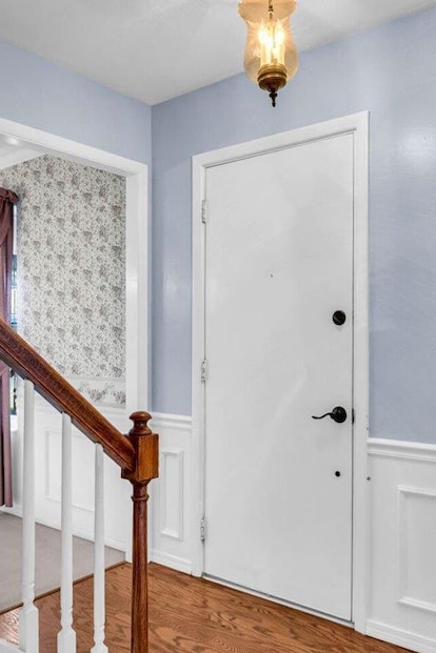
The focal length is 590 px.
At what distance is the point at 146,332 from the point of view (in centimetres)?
342

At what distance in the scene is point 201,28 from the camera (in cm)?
265

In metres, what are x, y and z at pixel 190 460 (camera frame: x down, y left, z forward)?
(0.73, 0.15, 3.20)

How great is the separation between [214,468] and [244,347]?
667 mm

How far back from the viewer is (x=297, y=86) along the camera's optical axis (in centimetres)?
281

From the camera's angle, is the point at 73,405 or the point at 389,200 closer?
the point at 73,405

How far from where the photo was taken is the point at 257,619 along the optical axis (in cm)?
261

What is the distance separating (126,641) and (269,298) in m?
1.64

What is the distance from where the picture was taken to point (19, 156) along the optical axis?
14.5 ft

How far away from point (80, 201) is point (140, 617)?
295 centimetres

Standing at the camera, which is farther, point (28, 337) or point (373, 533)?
point (28, 337)

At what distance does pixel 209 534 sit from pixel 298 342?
1160 mm

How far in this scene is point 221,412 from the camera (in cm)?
304

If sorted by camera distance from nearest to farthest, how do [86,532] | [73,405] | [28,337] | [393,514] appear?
1. [73,405]
2. [393,514]
3. [86,532]
4. [28,337]

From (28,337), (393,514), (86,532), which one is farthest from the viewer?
(28,337)

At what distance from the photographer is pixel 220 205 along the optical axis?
3086 millimetres

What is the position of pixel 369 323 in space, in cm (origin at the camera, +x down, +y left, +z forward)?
(-1, -65, 252)

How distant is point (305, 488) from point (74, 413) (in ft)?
4.69

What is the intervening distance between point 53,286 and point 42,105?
1548 millimetres

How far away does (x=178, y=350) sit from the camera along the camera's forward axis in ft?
10.8

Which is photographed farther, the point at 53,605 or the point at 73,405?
the point at 53,605

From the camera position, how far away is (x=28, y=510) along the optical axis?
4.94 ft

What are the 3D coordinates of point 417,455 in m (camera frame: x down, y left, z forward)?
(0.53, -0.82, 2.35)
